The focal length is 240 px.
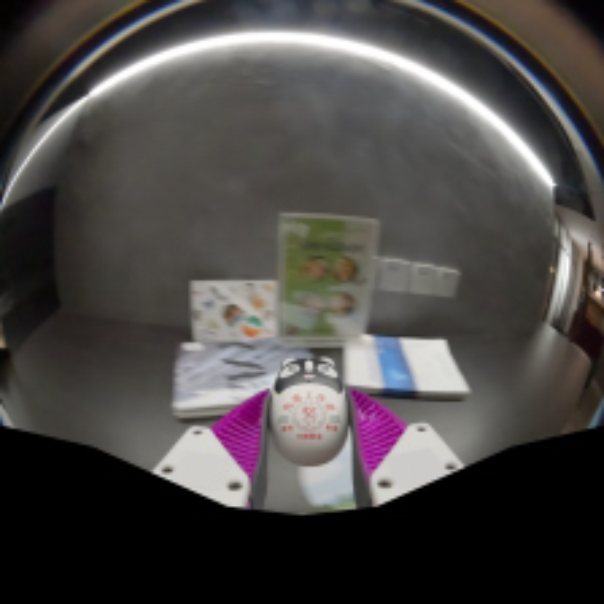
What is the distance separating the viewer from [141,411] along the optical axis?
309 mm

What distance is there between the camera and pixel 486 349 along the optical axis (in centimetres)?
62.6

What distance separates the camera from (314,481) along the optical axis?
0.249 m

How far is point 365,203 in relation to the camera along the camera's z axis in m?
0.549

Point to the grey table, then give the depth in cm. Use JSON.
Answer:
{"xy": [109, 365], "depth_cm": 38.8}

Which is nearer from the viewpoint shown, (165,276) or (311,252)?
(311,252)

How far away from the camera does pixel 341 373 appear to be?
1.632 ft

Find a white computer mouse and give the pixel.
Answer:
(306, 416)

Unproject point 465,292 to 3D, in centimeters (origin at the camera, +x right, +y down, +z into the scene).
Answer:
(55.3, -3.0, 66.2)

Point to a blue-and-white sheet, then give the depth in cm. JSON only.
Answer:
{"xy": [405, 362], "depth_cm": 51.1}

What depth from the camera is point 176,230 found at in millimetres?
525

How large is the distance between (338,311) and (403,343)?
0.210 metres

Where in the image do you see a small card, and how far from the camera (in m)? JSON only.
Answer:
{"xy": [230, 306], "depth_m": 0.564}

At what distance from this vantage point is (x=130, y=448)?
0.226m

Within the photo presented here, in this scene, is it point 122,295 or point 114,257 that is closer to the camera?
point 114,257

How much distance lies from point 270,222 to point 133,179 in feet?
1.420

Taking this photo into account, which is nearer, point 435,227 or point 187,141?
point 187,141

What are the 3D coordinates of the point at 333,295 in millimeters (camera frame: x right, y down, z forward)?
(71, -14, 543)

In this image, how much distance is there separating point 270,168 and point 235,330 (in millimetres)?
408

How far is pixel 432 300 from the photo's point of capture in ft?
2.162

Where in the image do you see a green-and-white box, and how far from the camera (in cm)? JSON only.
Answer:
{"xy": [319, 273], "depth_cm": 52.3}

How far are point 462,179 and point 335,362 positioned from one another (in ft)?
2.231
